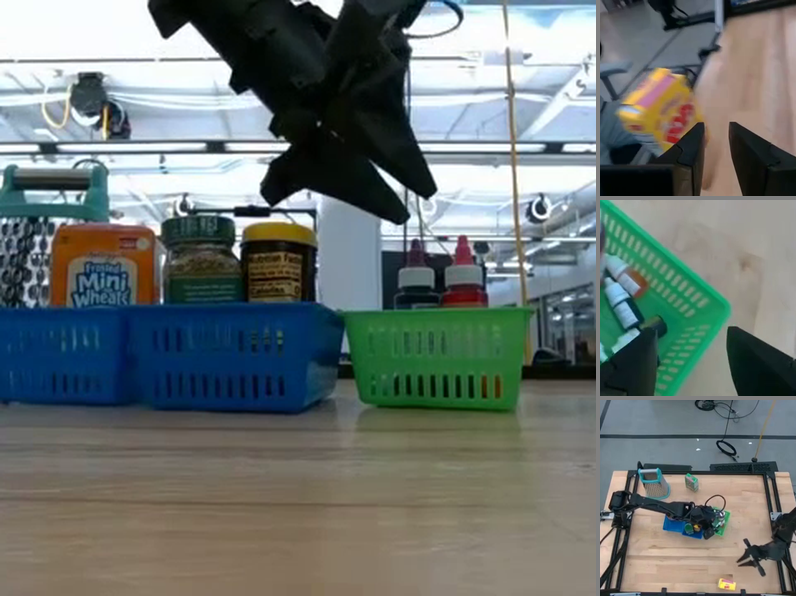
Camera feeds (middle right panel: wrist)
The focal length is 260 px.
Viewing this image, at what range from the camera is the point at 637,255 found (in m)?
0.208

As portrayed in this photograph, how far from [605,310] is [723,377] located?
0.403 ft

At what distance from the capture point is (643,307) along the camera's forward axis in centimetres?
23.0

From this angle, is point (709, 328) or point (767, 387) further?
point (709, 328)

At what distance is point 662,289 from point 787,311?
0.467 ft

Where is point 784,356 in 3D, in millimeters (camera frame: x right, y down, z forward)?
(25, 18, 81)

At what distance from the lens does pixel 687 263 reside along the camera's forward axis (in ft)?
0.857

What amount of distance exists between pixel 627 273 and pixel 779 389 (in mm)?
172

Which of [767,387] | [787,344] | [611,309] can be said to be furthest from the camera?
[787,344]

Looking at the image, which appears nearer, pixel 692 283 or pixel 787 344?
pixel 692 283

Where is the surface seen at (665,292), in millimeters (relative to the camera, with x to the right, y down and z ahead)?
(-30, -5, 225)

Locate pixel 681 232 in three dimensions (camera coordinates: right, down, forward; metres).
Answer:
(-0.019, -0.069, 0.270)

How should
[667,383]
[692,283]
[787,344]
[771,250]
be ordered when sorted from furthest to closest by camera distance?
[771,250], [787,344], [692,283], [667,383]

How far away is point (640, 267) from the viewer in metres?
0.217

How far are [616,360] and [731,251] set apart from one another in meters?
0.231

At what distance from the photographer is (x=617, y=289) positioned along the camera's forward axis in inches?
8.21

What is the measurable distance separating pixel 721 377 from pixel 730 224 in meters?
0.168

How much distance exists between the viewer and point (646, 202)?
0.267m

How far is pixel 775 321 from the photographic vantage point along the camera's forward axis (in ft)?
0.912

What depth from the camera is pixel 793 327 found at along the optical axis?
28.3 centimetres

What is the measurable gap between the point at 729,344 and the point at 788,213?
0.280m

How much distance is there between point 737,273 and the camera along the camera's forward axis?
0.918 ft

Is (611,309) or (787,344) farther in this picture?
(787,344)
